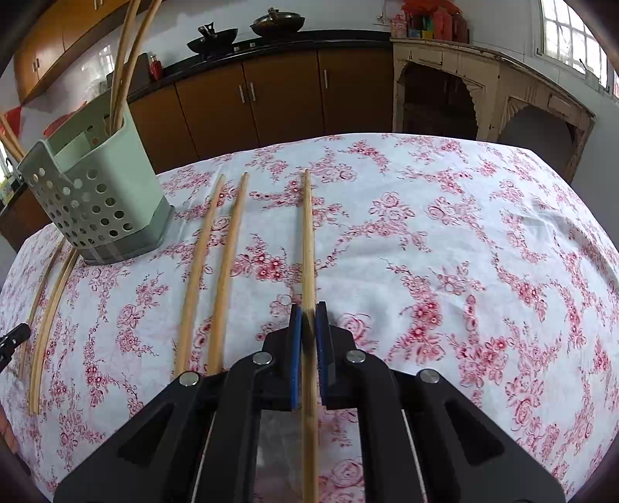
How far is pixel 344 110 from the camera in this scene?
1.149m

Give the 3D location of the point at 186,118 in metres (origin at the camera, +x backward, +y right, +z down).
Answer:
(-1.033, -0.671, -0.726)

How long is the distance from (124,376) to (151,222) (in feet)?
0.415

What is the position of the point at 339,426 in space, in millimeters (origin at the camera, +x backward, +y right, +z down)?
(-89, 14, 82)

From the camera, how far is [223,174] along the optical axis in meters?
0.238

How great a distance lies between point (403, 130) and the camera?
1066 mm

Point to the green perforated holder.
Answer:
(93, 194)

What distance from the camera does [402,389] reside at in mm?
67

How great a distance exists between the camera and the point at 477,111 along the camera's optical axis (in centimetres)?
48.4

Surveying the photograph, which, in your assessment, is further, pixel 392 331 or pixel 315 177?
pixel 315 177

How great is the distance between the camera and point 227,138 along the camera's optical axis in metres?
1.187

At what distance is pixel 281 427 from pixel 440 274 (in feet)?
0.424

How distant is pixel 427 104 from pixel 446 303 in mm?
1227

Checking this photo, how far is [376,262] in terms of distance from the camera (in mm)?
150

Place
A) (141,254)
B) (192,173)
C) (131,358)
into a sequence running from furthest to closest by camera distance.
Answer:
(192,173), (141,254), (131,358)

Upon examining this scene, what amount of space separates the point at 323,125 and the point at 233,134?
1.665 feet

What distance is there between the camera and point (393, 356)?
11.0cm

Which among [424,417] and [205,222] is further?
[205,222]
